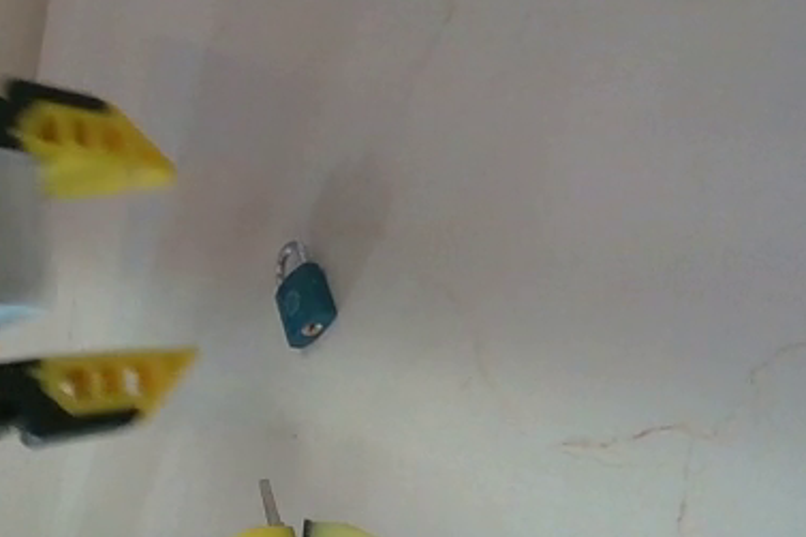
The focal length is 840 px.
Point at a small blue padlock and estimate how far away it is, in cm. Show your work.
Location: (304, 298)
Opposite edges: (277, 301), (328, 285)
Apparent size = √((328 − 277)² + (301 − 285)²) = 53 px
Physical size ≈ 2.2 cm
Distance = focal length × physical size / apparent size = 840 × 2.2 / 53 = 34.9 cm
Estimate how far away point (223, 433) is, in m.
0.38
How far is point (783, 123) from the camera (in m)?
0.19
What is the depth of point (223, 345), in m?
0.39
